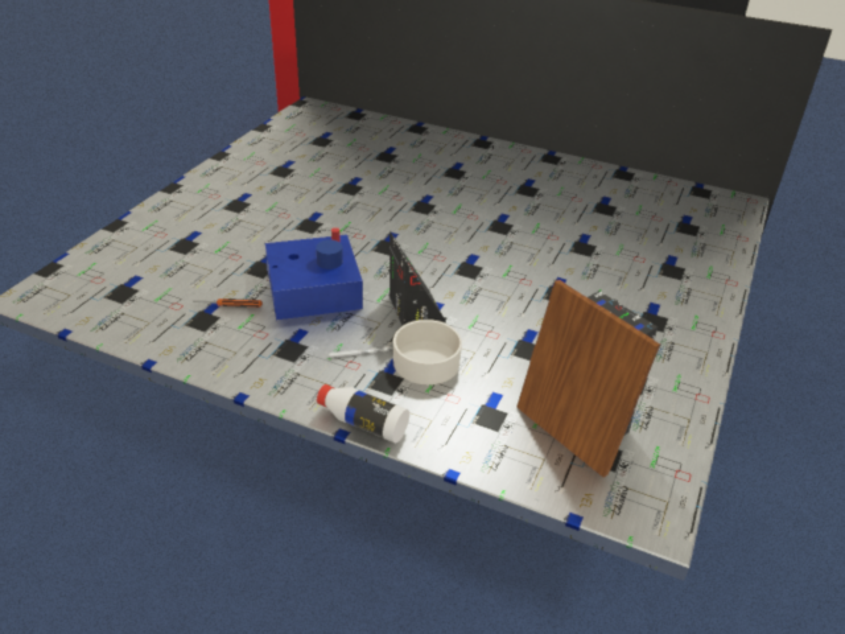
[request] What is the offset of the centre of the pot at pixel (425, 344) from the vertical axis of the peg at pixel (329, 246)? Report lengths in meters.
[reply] 0.24
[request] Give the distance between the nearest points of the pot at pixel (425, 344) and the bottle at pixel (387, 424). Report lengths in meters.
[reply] 0.08
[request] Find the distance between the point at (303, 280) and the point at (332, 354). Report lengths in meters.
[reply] 0.14
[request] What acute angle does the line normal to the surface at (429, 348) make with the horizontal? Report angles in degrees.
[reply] 88
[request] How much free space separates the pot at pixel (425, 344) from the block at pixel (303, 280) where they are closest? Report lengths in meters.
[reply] 0.12
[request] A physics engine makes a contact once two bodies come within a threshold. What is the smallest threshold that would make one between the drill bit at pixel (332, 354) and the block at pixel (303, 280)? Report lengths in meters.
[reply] 0.11
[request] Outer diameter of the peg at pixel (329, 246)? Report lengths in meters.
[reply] 0.04
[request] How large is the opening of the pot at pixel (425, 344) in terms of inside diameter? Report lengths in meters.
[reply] 0.10
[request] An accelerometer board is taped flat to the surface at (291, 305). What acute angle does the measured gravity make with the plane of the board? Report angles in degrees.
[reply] 0
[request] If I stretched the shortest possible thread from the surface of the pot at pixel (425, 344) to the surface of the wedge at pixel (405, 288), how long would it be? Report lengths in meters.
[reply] 0.03
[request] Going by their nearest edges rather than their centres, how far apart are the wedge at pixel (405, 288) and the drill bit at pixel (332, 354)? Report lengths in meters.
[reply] 0.05
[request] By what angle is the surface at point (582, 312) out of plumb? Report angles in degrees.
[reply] 12
